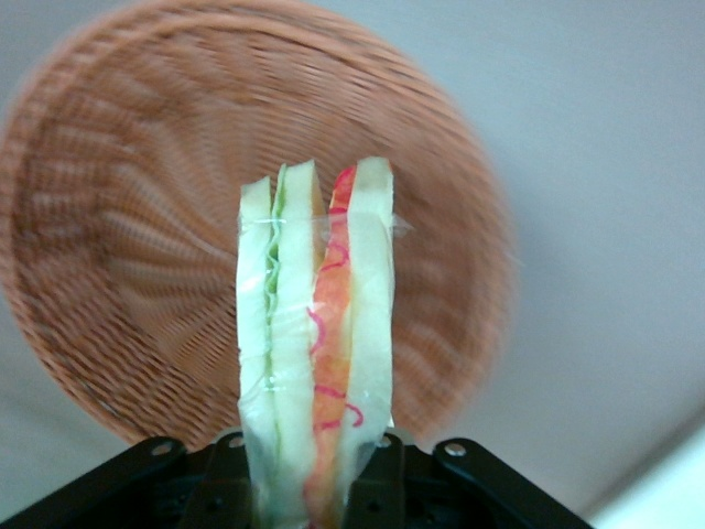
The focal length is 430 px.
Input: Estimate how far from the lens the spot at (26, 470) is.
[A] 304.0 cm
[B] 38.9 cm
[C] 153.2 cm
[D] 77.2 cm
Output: [B] 38.9 cm
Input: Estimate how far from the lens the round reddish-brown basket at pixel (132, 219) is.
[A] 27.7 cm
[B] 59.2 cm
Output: [A] 27.7 cm
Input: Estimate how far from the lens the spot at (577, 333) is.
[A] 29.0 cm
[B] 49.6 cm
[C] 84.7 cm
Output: [A] 29.0 cm
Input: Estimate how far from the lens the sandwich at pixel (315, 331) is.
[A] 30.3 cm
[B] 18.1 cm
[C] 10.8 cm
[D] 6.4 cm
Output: [C] 10.8 cm
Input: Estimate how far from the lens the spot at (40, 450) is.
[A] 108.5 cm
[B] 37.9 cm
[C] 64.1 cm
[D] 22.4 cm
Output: [B] 37.9 cm
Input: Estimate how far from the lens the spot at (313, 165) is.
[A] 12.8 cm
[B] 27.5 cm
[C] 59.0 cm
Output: [A] 12.8 cm
